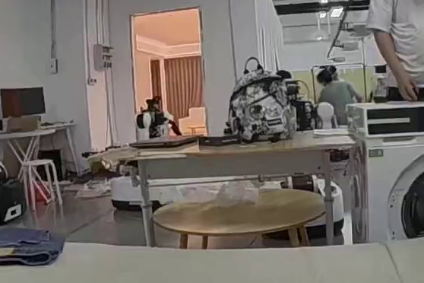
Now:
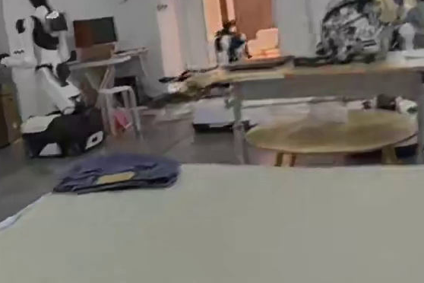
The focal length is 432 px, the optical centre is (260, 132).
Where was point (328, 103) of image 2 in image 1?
[241, 183]
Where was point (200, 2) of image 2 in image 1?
[131, 78]
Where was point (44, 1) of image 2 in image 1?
out of view
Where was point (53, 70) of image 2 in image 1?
out of view
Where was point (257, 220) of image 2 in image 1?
out of view
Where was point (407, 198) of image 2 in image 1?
out of view
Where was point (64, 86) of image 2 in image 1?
out of view
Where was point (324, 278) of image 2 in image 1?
out of view
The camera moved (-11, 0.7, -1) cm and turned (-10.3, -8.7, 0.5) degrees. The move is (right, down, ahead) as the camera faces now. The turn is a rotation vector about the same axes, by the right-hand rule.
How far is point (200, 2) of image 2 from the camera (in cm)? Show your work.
Match in image 1: (131, 78)
Lens distortion: too large to triangulate
Depth by eye ≈ 644.0 cm
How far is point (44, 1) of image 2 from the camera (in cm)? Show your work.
Match in image 1: out of view, so can't triangulate
Depth by eye ≈ 332.9 cm
